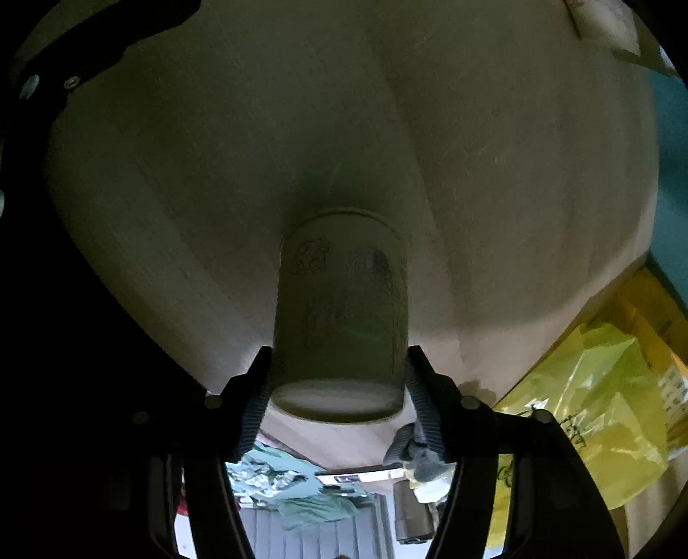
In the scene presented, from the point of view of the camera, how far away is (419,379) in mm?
94

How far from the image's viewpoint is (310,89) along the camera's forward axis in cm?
9.8

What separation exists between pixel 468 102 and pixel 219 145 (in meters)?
0.129

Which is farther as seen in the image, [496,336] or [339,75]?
[496,336]

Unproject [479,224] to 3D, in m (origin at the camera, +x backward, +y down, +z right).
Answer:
(-0.146, -0.036, 0.086)

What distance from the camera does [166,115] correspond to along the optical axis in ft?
0.309

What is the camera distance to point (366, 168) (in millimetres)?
124

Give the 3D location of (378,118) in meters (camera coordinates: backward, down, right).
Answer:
(-0.109, -0.079, 0.018)

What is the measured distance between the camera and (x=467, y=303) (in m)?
0.182

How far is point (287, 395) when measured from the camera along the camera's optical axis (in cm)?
8.9

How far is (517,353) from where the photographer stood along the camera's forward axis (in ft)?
0.757

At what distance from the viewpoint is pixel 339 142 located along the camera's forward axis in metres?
0.115

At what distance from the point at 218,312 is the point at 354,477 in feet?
1.400

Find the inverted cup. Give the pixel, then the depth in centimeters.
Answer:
(340, 310), 9.2 centimeters

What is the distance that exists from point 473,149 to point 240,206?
0.130 metres

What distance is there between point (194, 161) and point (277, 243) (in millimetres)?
66

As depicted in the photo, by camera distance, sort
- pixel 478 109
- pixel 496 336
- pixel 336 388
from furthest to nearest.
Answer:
pixel 496 336 > pixel 478 109 > pixel 336 388

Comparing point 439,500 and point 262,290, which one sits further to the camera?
point 439,500
